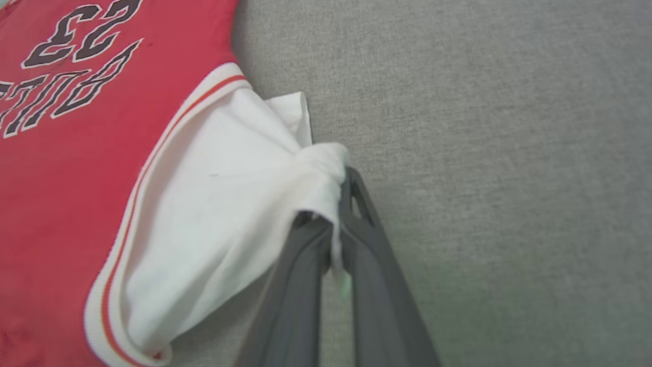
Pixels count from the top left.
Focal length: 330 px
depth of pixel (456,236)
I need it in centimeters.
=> 12.8
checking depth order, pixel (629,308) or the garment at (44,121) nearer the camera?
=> pixel (629,308)
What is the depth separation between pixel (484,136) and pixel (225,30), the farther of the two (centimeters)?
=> 5.2
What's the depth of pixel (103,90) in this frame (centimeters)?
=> 19.5
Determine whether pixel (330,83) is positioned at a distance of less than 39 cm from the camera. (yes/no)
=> Yes.
